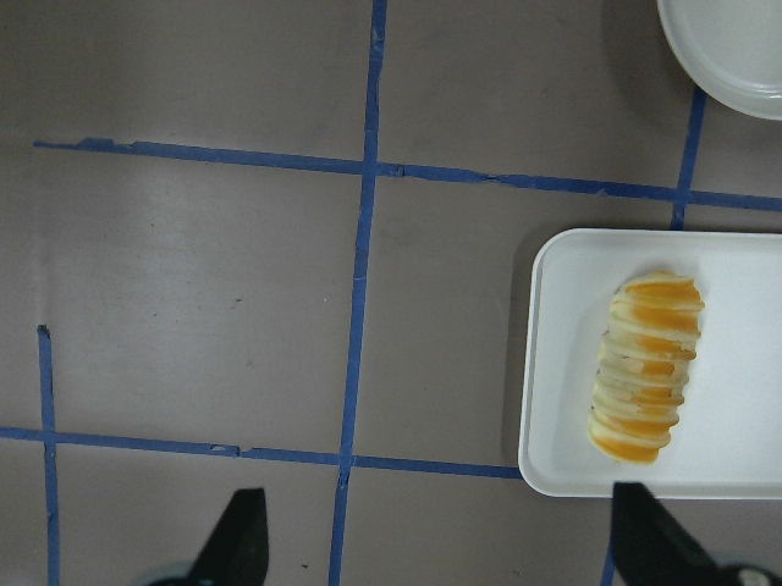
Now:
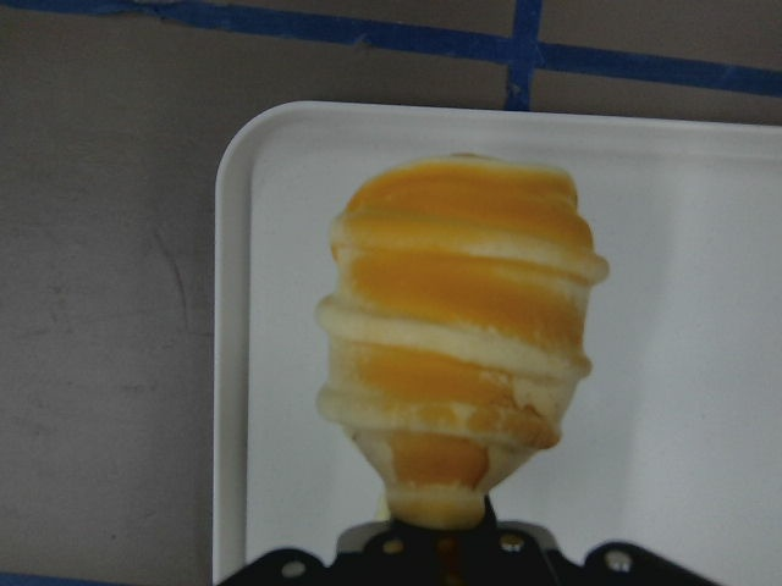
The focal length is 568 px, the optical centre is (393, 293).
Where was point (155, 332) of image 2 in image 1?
[487, 338]
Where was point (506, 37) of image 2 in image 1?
[674, 188]
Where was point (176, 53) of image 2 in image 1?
[507, 200]
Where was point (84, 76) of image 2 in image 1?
[460, 212]
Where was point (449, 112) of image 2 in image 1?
[646, 229]
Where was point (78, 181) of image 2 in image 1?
[453, 264]
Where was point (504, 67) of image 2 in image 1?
[671, 203]
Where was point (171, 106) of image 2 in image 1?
[503, 227]
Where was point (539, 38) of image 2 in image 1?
[691, 188]
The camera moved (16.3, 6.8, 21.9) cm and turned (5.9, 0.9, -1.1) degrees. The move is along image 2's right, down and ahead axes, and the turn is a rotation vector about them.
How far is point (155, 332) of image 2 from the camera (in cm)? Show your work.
In image 1: (487, 338)
Lens distortion: small
Corrected for the turn = (487, 338) rotated by (-5.9, -0.9, 1.1) degrees = (478, 399)
Disparity in x = 478 - 155 = 323 px
Pixels from centre = 478 - 393 = 85 px
Depth = (focal length * move right - pixels from centre * move ahead) / disparity = (568 * 16.3 - 85 * 21.9) / 323 = (9258.4 - 1861.5) / 323 = 7396.9 / 323 = 22.9 cm
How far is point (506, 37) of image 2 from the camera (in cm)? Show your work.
In image 1: (674, 188)
Lens distortion: small
Corrected for the turn = (674, 188) rotated by (-5.9, -0.9, 1.1) degrees = (661, 253)
Disparity in y = 253 - 37 = 216 px
Pixels from centre = 253 - 293 = -40 px
Depth = (focal length * move down - pixels from centre * move ahead) / disparity = (568 * 6.8 - (-40) * 21.9) / 216 = (3862.4 - (-876)) / 216 = 4738.4 / 216 = 21.9 cm
